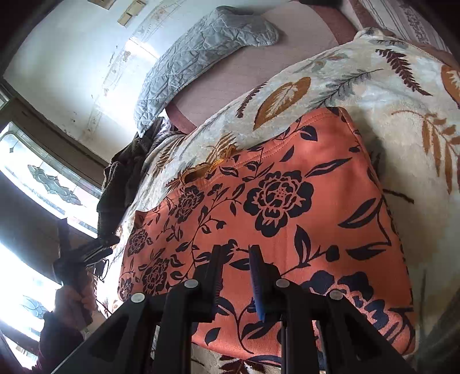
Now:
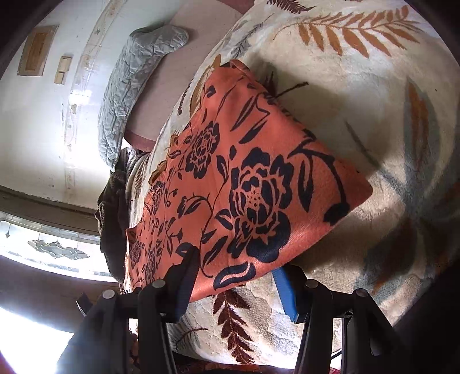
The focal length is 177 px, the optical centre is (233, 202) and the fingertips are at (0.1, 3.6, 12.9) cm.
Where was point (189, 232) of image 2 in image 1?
[233, 290]
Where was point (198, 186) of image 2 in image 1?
[259, 243]
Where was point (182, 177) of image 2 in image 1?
[237, 213]
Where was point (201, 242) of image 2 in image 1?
[245, 310]
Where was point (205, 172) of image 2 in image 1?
[275, 234]
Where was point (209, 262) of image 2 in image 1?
[251, 337]
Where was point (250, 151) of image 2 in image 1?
[356, 272]
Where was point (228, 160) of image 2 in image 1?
[319, 253]
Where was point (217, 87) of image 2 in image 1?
[321, 136]
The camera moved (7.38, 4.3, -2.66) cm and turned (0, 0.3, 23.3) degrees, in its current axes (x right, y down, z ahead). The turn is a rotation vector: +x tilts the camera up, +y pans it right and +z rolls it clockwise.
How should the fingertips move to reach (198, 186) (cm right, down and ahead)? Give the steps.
In image 1: (259, 243)
Lens distortion: small
Corrected for the turn = (259, 243) rotated by (0, -0.3, -23.3) degrees = (272, 230)
Shift in x = 272 - 198 = 74 px
Pixels from centre = 272 - 233 = 39 px
Depth = (focal length * move right - pixels from centre * move ahead) / shift = (177 * 7.38 - 39 * (-2.66)) / 74 = (1306.26 - (-103.74)) / 74 = 1410 / 74 = 19.1 cm
Right of the camera = (x - centre x) * depth / focal length = (198 - 233) * 19.1 / 177 = -3.8 cm
Down from the camera = (y - centre y) * depth / focal length = (186 - 202) * 19.1 / 177 = -1.7 cm
From the fingertips = (right, down, depth) - fingertips = (-3.8, -1.7, 19.1) - (0.1, 3.6, 12.9) = (-3.9, -5.3, 6.2) cm
Would closing now pinch that exact spot? no
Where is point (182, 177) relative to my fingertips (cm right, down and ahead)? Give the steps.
In image 1: (237, 213)
Lens distortion: small
Corrected for the turn = (237, 213) rotated by (0, -0.3, -23.3) degrees = (240, 211)
Shift in x = 240 - 182 = 58 px
Pixels from centre = 240 - 233 = 7 px
Depth = (focal length * move right - pixels from centre * move ahead) / shift = (177 * 7.38 - 7 * (-2.66)) / 58 = (1306.26 - (-18.62)) / 58 = 1324.88 / 58 = 22.8 cm
Right of the camera: about -6.7 cm
Down from the camera: about -3.4 cm
From the fingertips = (right, down, depth) - fingertips = (-6.7, -3.4, 22.8) - (0.1, 3.6, 12.9) = (-6.8, -7.0, 9.9) cm
Would closing now pinch that exact spot? no
